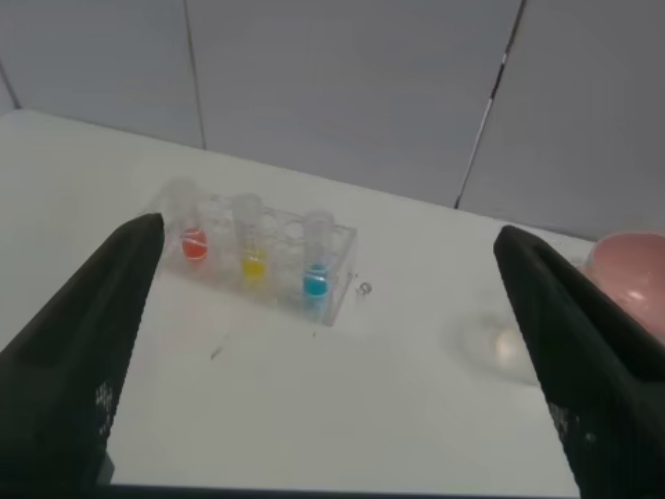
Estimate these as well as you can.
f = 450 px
need distance point x=365, y=334 to point x=132, y=161
(in cm) Return JSON. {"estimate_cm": 46.2}
If I drew a straight line from point x=67, y=140 to point x=326, y=178, how long would it be, in cm? Return JSON. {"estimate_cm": 44.1}
Distance from camera: which is greater, point x=126, y=191 or point x=347, y=318? Return JSON. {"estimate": "point x=126, y=191"}
distance from point x=347, y=318 to point x=126, y=191, in cm? Return JSON. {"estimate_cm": 37.4}
Depth of point x=524, y=27 from the viewer, in cm? Return JSON. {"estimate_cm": 47.8}
Report the depth value at point x=365, y=334. (in cm) Return JSON. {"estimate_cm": 48.0}
Is point x=132, y=161 less than 100 cm out from the lens? Return JSON. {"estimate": true}
What's the distance from my viewpoint to point x=67, y=140, in cm? Return JSON. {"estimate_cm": 71.3}
